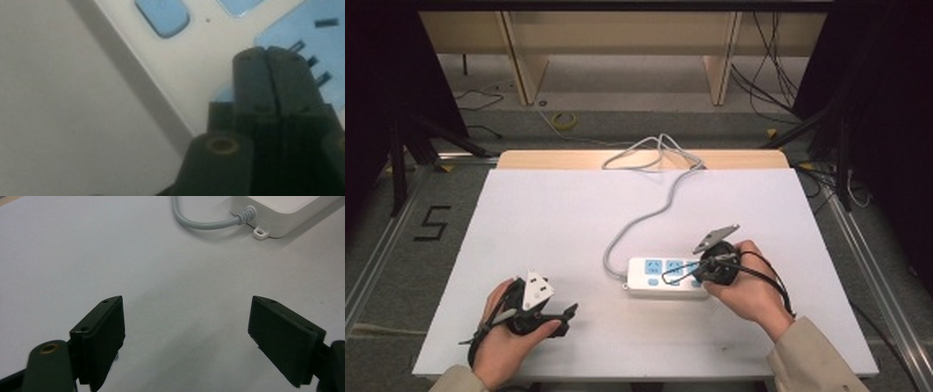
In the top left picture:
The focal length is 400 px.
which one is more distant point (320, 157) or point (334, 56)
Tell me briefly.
Point (334, 56), it's more distant.
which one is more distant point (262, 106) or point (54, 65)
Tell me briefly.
Point (54, 65), it's more distant.
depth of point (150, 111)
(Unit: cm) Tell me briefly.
Somewhere near 15.3 cm.
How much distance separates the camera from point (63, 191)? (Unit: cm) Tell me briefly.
It's roughly 15.2 cm from the lens.
